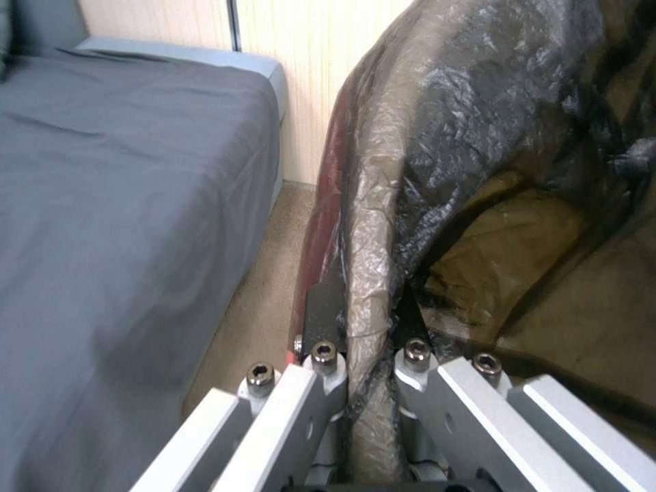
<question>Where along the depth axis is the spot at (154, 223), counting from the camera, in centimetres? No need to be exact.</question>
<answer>46 cm</answer>
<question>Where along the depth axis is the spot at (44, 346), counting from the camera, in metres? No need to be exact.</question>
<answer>0.33 m</answer>
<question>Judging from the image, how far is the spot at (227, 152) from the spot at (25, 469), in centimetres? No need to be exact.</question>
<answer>43 cm</answer>
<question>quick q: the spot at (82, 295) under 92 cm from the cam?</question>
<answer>Yes</answer>
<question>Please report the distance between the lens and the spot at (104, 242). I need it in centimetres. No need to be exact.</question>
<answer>42 cm</answer>
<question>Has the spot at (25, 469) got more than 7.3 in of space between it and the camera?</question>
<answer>Yes</answer>
